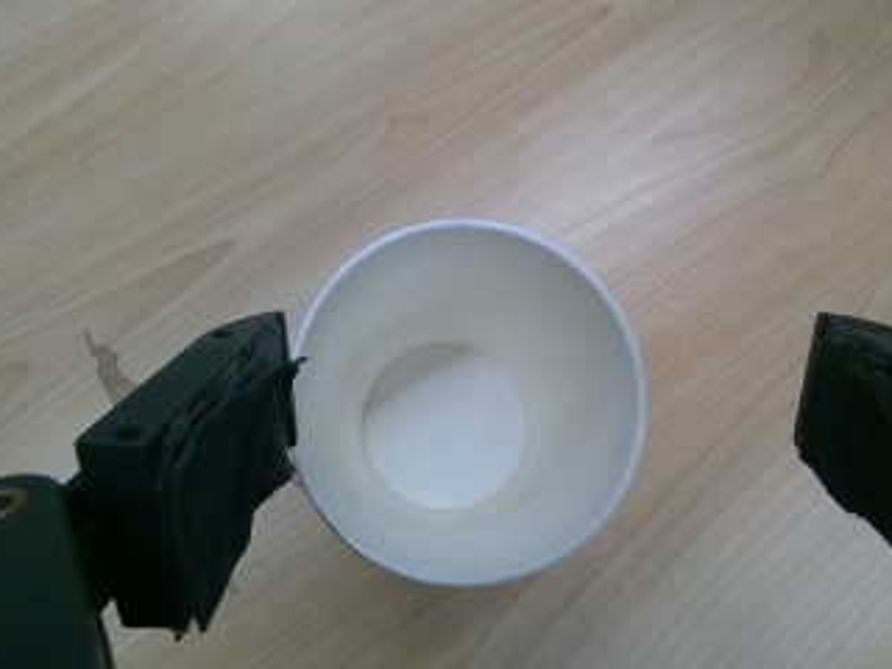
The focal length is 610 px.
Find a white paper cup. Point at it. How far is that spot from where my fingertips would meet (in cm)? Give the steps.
Where the fingertips would meet: pixel (538, 345), depth ≈ 11.2 cm
White paper cup: pixel (469, 383), depth ≈ 20.0 cm
Ahead = object depth - fingertip depth = 20.0 - 11.2 = 8.8 cm
Right of the fingertips ≈ -1.5 cm
Down from the fingertips ≈ 1.4 cm
Distance = √(ahead² + right² + down²) = √(8.8² + (-1.5)² + 1.4²) = 9.0 cm
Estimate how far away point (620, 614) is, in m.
0.188
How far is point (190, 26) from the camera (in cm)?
22.1
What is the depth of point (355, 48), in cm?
22.6
